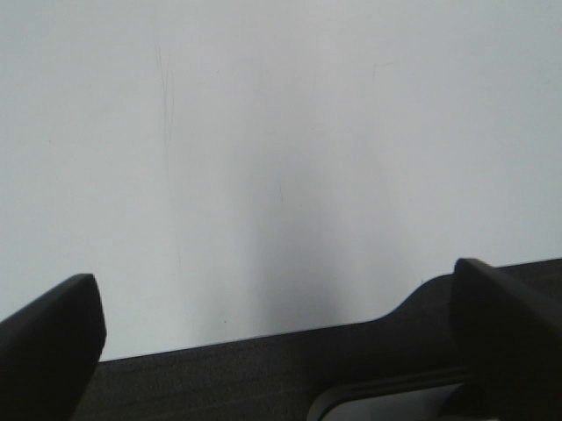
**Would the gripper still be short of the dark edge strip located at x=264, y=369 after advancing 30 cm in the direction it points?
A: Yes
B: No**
B

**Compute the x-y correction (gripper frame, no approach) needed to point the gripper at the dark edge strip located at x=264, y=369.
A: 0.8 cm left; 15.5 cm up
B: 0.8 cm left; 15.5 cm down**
B

